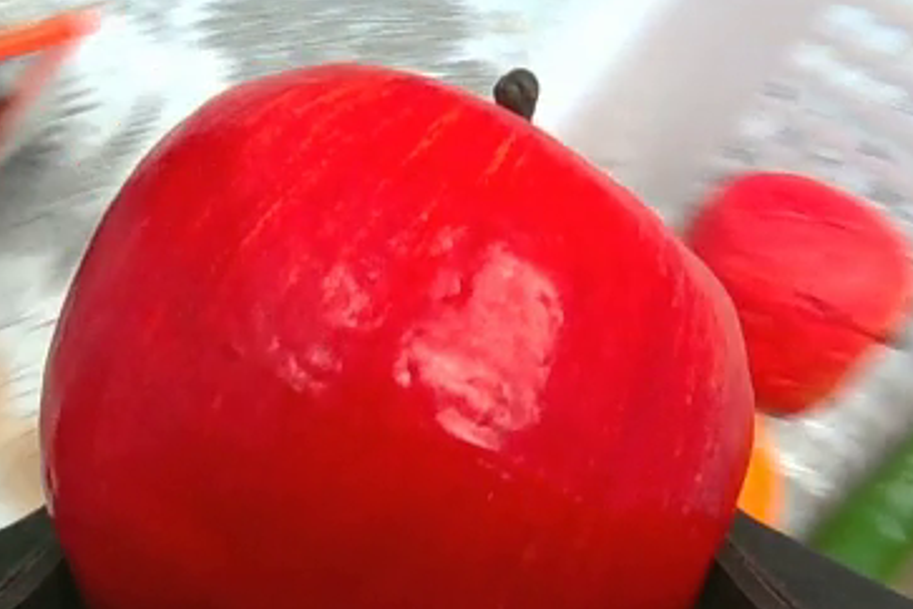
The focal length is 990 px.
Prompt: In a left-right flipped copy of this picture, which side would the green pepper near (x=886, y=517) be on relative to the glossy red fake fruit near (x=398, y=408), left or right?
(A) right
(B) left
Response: B

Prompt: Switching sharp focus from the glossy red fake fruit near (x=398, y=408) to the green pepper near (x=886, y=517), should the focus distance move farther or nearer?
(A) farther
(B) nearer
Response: A

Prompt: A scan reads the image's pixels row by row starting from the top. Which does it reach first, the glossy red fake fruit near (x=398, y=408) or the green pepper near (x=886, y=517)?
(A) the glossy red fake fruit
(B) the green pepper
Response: A

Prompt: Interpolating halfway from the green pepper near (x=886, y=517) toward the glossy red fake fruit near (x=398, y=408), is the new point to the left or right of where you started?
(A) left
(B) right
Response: A

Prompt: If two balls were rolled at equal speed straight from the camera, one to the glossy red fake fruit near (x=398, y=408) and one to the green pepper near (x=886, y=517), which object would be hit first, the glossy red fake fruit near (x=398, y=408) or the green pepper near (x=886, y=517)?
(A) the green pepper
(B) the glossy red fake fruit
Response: B

